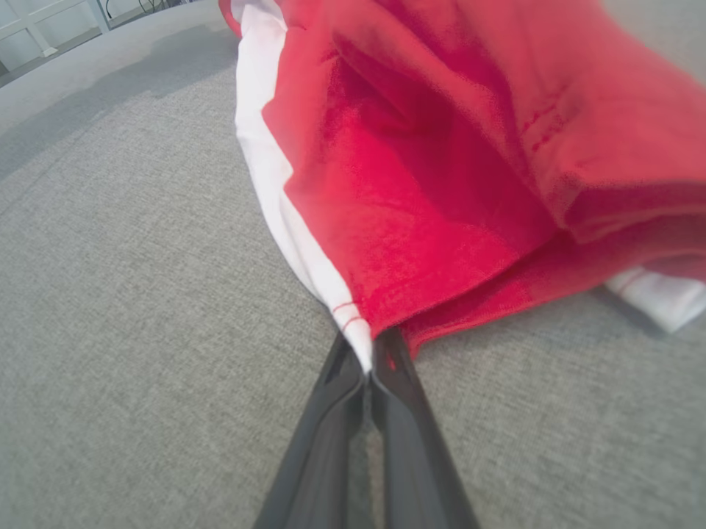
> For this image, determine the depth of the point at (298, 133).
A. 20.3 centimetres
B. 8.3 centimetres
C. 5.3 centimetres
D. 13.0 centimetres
D
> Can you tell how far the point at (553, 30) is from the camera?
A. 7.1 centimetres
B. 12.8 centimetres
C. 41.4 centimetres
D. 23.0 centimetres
A
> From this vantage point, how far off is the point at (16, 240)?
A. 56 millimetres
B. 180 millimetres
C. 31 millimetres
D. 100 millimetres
B
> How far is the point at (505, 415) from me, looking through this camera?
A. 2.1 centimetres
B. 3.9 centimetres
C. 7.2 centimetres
C
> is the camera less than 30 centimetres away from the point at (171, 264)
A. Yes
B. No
A
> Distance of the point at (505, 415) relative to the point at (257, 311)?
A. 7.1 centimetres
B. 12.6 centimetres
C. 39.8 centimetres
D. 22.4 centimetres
A
